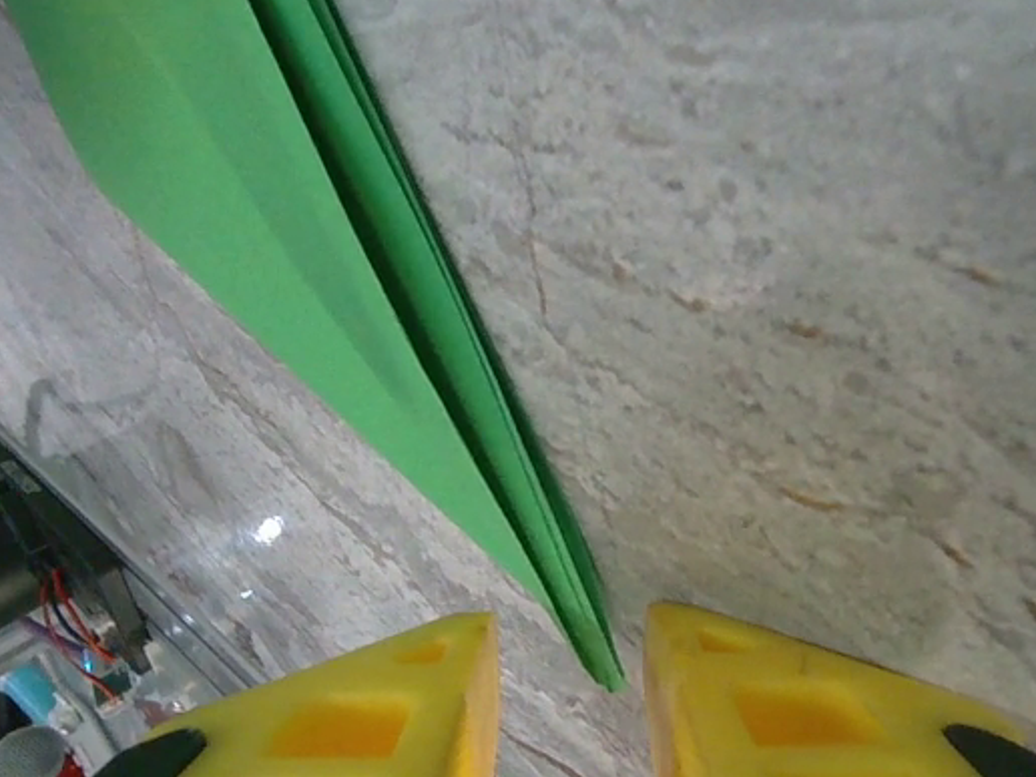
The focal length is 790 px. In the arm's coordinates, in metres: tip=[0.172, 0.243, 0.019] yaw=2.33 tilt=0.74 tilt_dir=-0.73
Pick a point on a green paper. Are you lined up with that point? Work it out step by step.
Green paper: pixel (203, 75)
Where the gripper would land, going straight down: (607, 614)
Offset right in the image ≈ -0.070 m
Offset up in the image ≈ 0.058 m
Image right, in the arm's axes = (cos(yaw), sin(yaw)) = (cos(2.33), sin(2.33)) = (-0.688, 0.725)
Image up, in the arm's axes = (-sin(yaw), cos(yaw)) = (-0.725, -0.688)
Move = offset right · image right + offset up · image up = -0.070 · (-0.688, 0.725) + 0.058 · (-0.725, -0.688) = (0.006, -0.091) m
New position = tip + move = (0.172, 0.243) + (0.006, -0.091) = (0.178, 0.152) m
Length of the move = √(0.006² + (-0.091)²) = 0.091 m
Lined up (within 0.02 m)? 0.091 ≥ 0.02, so no
